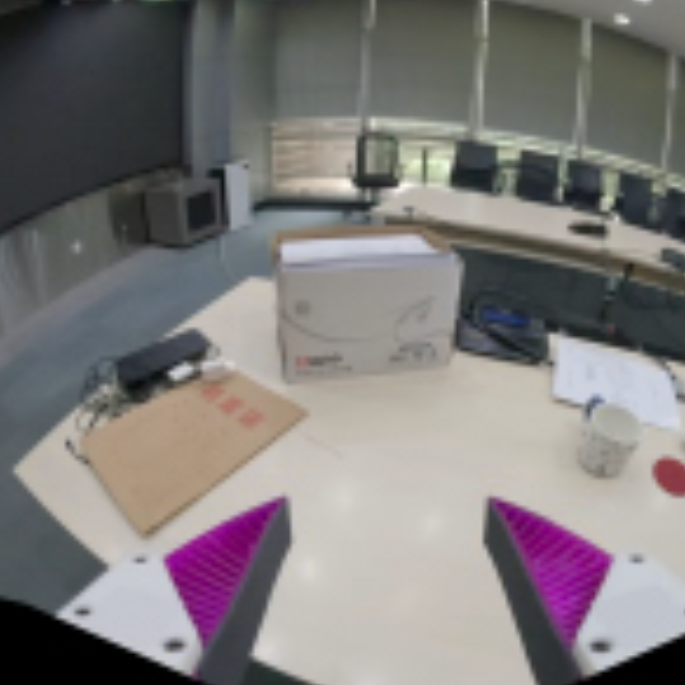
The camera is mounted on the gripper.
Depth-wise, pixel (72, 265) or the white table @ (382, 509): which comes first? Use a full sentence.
Of pixel (72, 265) and the white table @ (382, 509), the one in front from the camera's view is the white table @ (382, 509).

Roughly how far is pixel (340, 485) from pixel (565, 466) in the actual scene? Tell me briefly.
The Euclidean distance from pixel (340, 485) to pixel (565, 466) measures 0.345m.

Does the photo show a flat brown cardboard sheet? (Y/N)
Y

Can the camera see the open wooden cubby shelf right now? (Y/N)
N

